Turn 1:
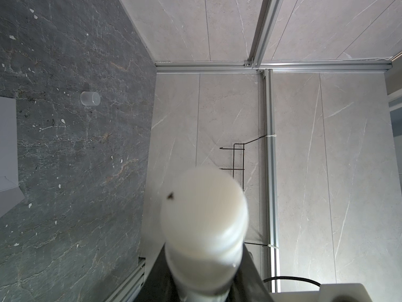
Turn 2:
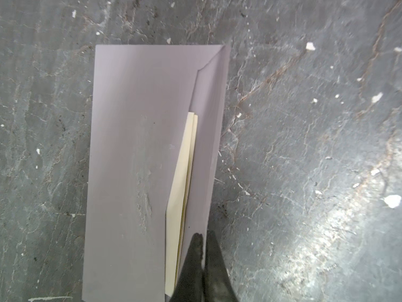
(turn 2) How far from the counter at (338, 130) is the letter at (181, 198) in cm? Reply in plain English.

11.5 cm or so.

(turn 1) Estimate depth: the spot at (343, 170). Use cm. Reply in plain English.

66.5 cm or so.

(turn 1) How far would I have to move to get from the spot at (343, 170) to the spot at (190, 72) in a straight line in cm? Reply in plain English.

That's roughly 71.0 cm.

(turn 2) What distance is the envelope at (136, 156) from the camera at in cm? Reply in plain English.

Roughly 15.5 cm.

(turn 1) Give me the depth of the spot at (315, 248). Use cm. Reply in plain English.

That's 64.0 cm.

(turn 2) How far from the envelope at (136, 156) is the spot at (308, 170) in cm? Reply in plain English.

13.0 cm or so.

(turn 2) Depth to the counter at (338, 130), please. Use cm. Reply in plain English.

10.8 cm or so.

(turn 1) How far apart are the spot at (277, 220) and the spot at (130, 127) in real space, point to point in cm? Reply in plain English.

About 57.9 cm, straight-line.

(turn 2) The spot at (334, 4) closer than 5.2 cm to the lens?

No

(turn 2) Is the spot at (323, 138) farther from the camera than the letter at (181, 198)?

No

